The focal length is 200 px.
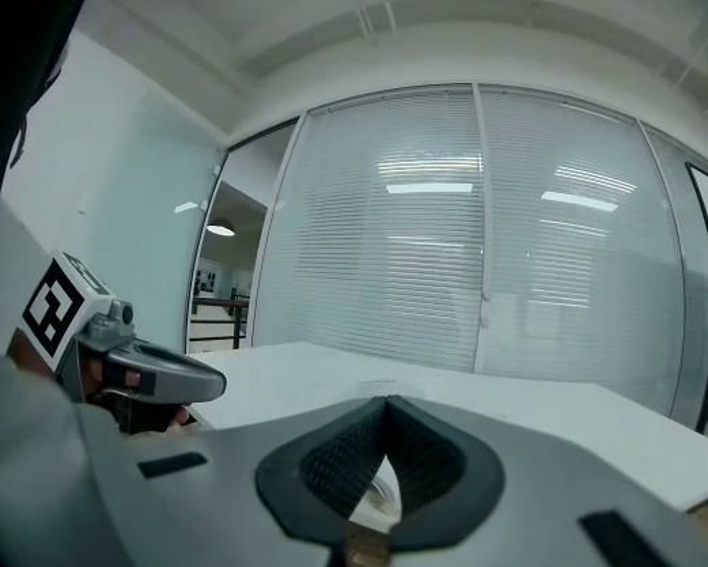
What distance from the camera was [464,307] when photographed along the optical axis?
2.154 feet

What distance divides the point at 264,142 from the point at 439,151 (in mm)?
1538

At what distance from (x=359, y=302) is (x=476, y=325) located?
45.6cm

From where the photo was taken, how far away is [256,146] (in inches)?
66.03

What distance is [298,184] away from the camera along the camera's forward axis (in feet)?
3.641

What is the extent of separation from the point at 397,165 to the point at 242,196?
197.4 cm

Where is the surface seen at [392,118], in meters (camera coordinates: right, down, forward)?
(0.176, -0.896, 0.945)

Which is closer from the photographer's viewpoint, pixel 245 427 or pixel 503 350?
pixel 245 427

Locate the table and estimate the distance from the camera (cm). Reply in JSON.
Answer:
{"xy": [557, 424], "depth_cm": 21.7}

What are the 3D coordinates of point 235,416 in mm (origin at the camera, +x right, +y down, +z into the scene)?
(-188, 198, 263)

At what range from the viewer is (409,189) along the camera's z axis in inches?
32.57

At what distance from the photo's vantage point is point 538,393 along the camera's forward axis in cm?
38.5

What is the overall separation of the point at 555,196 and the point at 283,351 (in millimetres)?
1214

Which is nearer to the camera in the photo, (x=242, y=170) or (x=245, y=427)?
(x=245, y=427)

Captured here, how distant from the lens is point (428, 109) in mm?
867

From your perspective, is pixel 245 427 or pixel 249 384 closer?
pixel 245 427

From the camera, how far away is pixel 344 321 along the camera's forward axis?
2.764 feet

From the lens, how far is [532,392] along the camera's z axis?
0.401 m
